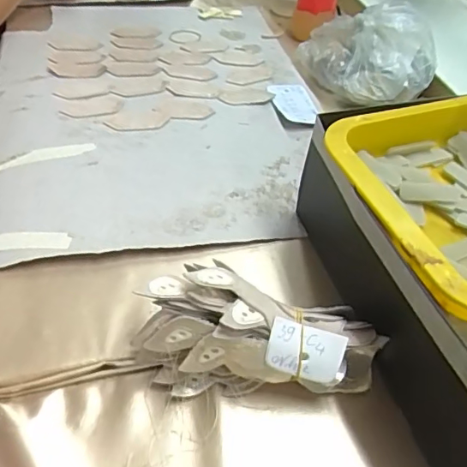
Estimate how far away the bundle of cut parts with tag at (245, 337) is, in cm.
36.9
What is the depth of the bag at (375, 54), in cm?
68.4
